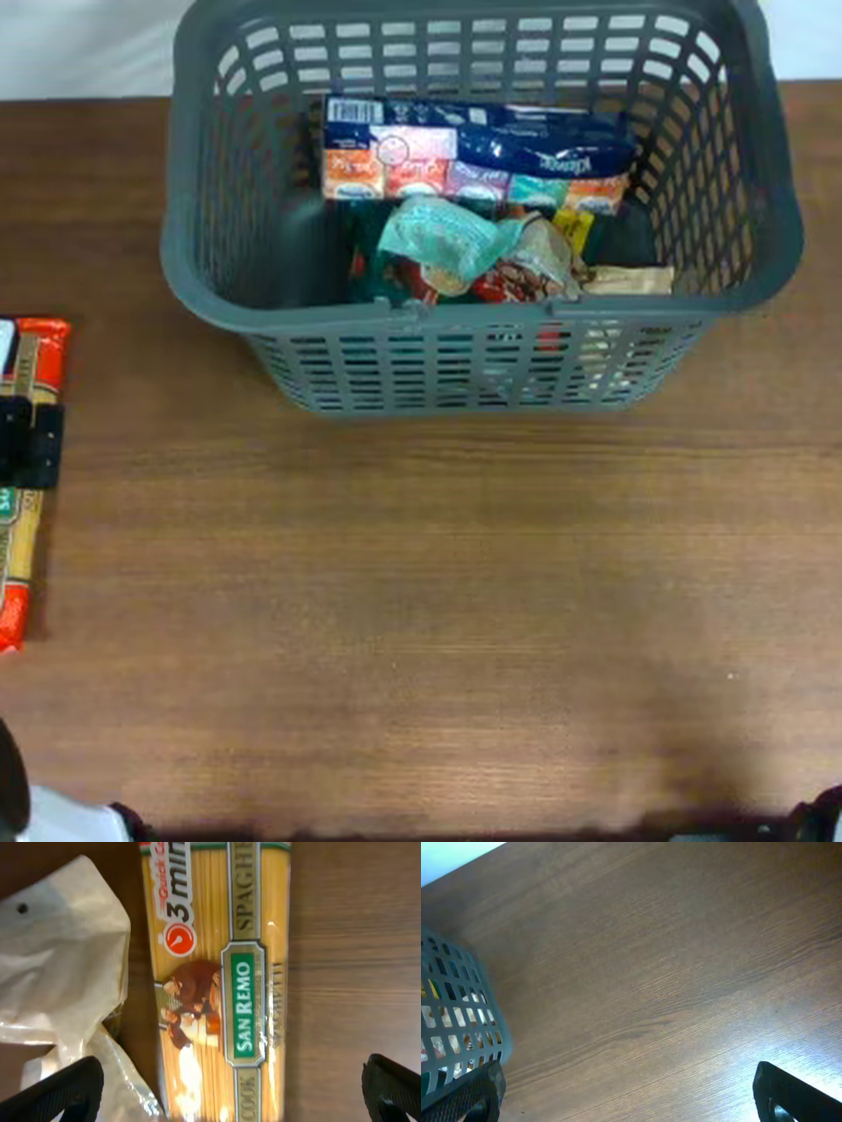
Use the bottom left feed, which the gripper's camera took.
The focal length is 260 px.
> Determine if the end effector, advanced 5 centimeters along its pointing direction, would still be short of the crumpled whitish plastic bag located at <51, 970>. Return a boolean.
True
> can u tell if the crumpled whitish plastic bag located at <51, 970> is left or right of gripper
Left.
